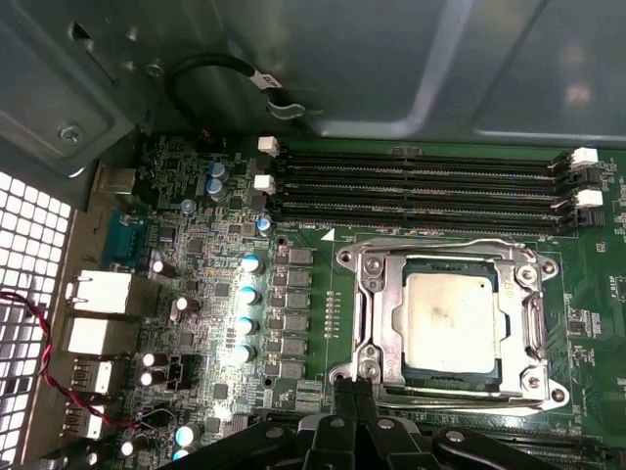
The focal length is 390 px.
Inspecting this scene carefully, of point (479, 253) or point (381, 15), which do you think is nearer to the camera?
point (381, 15)

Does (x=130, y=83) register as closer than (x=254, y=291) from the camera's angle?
Yes

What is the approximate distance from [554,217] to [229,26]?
16.6 centimetres

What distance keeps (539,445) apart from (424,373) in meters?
0.054

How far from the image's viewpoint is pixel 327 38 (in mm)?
143

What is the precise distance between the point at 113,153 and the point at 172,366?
104 millimetres

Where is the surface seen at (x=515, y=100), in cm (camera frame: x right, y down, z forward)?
(8.8, -6.1, 16.4)

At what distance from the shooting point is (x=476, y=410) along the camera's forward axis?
166 millimetres

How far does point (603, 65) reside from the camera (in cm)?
14.1

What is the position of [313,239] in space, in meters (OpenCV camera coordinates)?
(0.001, -0.001, 0.191)

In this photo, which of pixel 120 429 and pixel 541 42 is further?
pixel 120 429

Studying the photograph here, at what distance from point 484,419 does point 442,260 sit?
71 millimetres

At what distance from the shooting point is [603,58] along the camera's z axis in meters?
0.138

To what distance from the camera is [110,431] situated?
0.167 m

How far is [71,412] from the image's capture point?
163 mm

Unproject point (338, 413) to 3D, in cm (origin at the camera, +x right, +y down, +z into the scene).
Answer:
(0.9, 5.4, 12.2)

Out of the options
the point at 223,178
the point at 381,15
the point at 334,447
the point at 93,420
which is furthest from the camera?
the point at 223,178

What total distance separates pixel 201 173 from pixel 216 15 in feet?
0.280

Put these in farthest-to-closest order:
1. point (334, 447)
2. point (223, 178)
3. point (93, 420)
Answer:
point (223, 178), point (93, 420), point (334, 447)

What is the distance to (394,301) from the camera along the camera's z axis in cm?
17.4

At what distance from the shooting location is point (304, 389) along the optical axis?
0.174m

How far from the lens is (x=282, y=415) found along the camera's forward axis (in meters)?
0.170

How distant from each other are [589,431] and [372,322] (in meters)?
0.101
